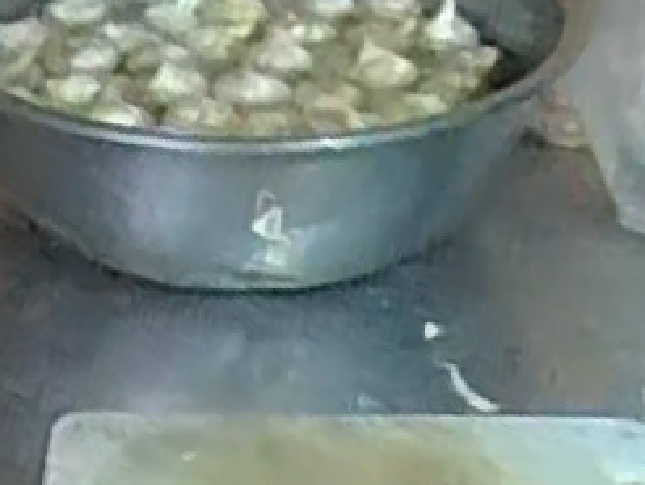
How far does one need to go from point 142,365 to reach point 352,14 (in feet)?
0.995

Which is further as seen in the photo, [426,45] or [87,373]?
[426,45]

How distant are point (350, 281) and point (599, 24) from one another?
0.285 m

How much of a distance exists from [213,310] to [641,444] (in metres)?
0.269

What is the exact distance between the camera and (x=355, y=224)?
2.937 ft

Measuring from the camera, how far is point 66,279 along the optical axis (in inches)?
36.83

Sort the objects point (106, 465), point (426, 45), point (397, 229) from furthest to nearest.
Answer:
point (426, 45)
point (397, 229)
point (106, 465)

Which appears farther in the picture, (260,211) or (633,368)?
(633,368)

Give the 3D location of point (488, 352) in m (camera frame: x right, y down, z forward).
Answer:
(0.106, 0.070, 0.965)

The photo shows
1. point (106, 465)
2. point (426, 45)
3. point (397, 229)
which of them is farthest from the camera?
point (426, 45)

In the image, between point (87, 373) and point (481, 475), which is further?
point (87, 373)

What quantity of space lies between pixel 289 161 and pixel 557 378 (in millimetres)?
263

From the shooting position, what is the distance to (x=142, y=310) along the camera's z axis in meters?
0.942

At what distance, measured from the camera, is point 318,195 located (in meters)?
0.862

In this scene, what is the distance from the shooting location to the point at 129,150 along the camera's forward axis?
0.853 meters

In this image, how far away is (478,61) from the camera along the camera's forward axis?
1077mm

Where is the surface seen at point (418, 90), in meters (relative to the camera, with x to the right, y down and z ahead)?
(0.064, -0.103, 1.023)

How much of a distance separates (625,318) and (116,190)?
1.112 feet

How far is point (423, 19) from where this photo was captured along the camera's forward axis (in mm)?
1105

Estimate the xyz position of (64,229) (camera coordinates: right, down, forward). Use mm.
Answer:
(-158, -8, 913)

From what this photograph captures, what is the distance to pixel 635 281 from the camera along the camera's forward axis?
0.998m

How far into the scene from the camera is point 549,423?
0.861 metres

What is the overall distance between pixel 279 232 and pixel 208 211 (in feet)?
0.142
